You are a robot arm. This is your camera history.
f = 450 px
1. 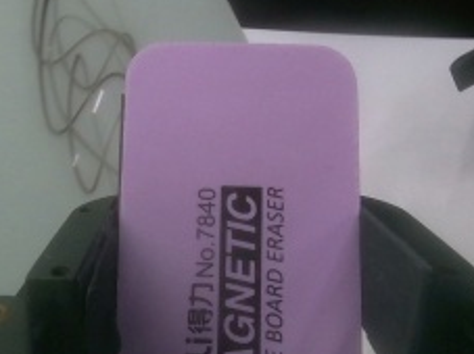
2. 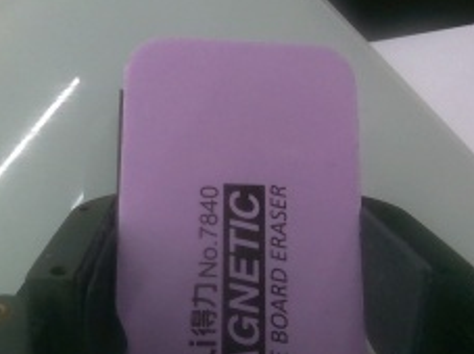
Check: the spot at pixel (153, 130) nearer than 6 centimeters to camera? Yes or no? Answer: no
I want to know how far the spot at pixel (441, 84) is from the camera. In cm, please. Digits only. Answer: 43.8
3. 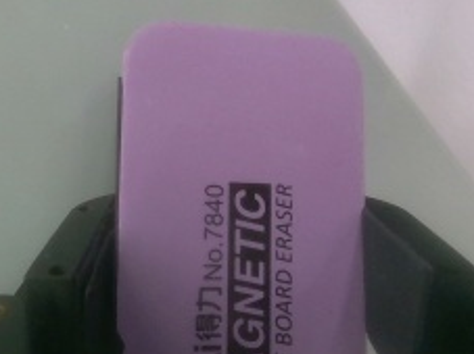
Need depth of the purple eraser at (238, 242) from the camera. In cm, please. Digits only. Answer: 7.9
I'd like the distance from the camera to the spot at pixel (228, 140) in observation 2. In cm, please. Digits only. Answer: 8.2
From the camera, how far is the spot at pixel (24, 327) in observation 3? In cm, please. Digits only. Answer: 5.9
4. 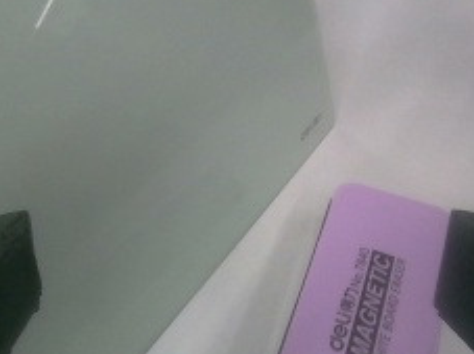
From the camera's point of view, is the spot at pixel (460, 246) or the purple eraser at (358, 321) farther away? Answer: purple eraser at (358, 321)
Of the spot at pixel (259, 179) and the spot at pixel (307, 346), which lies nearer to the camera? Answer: spot at pixel (307, 346)
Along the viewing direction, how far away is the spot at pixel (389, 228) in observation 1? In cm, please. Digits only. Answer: 8.0
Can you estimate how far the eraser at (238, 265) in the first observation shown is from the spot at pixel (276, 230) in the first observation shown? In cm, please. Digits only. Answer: 0.9
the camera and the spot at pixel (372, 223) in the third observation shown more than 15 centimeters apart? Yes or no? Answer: no
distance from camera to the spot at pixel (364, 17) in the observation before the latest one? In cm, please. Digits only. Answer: 39.0
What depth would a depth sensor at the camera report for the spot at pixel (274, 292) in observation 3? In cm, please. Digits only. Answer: 8.0
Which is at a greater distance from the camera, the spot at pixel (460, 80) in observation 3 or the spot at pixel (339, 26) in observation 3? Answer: spot at pixel (339, 26) in observation 3
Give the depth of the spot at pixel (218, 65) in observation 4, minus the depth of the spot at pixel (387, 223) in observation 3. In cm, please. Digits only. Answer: 10.1
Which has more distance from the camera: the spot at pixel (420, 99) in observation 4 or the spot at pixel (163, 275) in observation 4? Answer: spot at pixel (420, 99) in observation 4
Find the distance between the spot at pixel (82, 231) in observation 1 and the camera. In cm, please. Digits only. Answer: 7.6
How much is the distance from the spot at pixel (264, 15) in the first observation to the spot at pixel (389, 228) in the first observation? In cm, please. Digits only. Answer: 60.0
